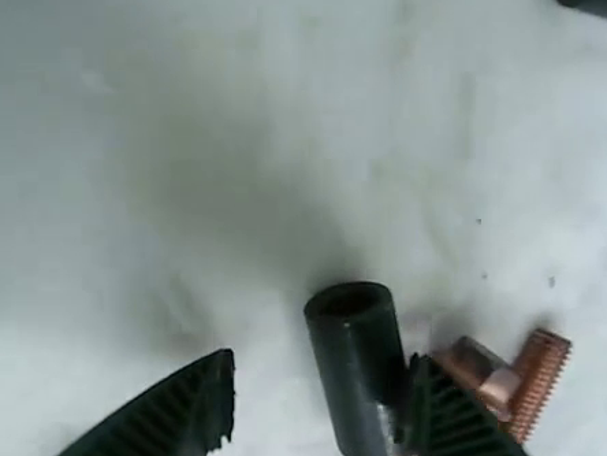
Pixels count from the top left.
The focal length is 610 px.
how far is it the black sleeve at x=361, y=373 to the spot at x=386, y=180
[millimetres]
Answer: 45 mm
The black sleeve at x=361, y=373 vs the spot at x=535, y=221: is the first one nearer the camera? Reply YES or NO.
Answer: YES
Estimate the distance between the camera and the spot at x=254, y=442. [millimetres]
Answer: 153 mm
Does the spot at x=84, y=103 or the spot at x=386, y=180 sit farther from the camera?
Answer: the spot at x=386, y=180
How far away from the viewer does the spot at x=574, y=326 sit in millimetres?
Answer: 177 mm
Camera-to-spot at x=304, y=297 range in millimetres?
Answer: 146 mm
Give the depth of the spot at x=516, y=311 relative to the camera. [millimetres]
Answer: 169 mm
